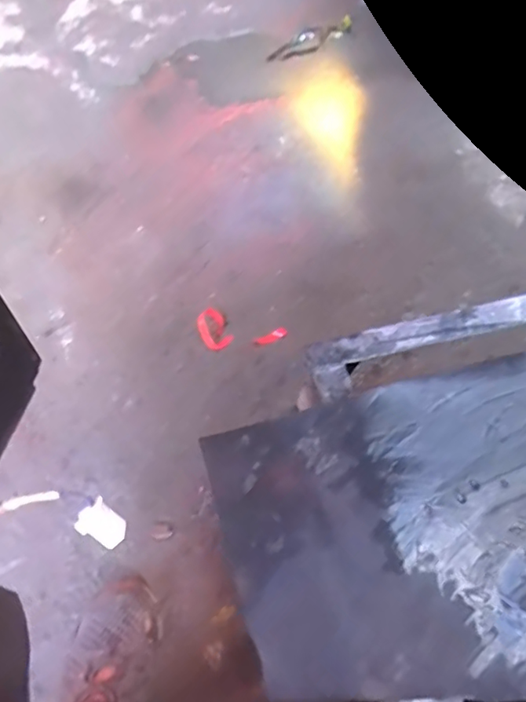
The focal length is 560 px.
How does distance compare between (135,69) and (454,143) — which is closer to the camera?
(454,143)

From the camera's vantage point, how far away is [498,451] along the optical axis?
1.325 ft

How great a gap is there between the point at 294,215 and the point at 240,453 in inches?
25.31

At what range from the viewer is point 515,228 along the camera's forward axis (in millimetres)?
927

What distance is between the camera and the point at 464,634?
0.35m

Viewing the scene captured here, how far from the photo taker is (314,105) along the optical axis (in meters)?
1.13

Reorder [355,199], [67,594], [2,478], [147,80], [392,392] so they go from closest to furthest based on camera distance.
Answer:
[392,392]
[67,594]
[2,478]
[355,199]
[147,80]

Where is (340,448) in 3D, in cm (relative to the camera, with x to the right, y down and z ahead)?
(5.8, 7.3, 41.7)

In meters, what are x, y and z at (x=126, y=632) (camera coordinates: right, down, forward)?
(-0.158, 0.326, 0.643)

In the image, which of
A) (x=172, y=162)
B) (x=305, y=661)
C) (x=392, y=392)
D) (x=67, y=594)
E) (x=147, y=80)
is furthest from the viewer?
(x=147, y=80)

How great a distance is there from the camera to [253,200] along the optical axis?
1.02 meters

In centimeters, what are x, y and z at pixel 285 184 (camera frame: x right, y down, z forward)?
(4.2, -30.9, 103.5)

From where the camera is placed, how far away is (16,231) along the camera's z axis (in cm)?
101.1

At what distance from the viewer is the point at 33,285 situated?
990mm

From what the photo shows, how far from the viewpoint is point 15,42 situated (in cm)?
125.4

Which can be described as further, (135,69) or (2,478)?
(135,69)

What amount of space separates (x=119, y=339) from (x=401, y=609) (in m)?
0.65

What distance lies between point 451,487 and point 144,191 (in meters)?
0.86

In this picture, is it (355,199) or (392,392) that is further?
(355,199)

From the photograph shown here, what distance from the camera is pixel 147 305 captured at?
923 millimetres

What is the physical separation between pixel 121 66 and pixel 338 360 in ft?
3.48

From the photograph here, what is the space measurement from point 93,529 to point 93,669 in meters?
0.45

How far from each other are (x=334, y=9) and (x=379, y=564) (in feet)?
4.13
